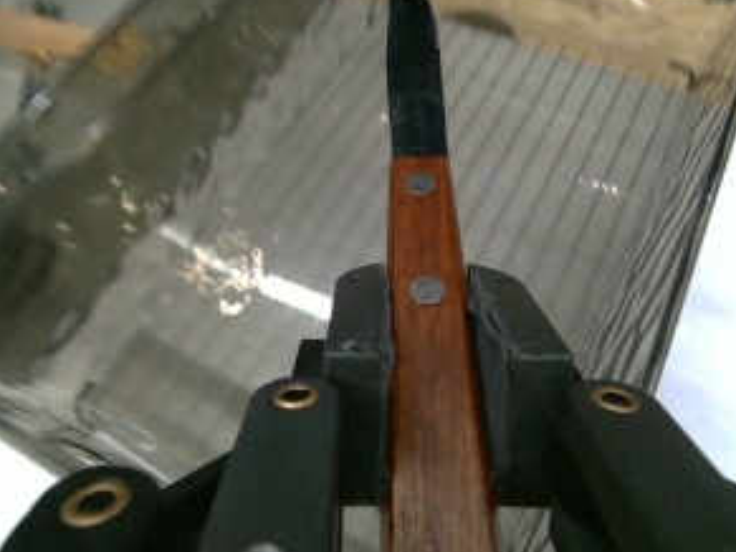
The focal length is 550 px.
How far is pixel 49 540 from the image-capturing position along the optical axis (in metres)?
0.051

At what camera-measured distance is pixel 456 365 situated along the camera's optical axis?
0.083 meters

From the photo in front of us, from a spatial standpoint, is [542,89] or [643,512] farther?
[542,89]

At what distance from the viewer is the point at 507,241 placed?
8.40 inches

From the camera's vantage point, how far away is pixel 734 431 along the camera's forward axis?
0.591 ft

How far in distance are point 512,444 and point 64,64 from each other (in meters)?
0.288

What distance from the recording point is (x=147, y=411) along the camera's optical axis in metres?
0.194

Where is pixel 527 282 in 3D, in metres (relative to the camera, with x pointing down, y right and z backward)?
(0.002, 0.060, -0.206)

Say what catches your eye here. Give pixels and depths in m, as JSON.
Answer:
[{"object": "knife", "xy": [428, 332], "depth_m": 0.087}]

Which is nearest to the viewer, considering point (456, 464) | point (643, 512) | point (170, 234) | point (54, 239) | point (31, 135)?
point (643, 512)

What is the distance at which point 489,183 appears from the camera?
0.225 m

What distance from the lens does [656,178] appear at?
0.222 metres

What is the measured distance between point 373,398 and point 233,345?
0.137 m

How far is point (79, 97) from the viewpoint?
0.544 feet

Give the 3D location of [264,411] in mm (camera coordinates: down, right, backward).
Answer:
(16, -13, -67)

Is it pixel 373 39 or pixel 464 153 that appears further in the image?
pixel 373 39

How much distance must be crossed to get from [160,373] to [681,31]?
259 millimetres

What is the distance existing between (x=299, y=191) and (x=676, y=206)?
13.7 cm
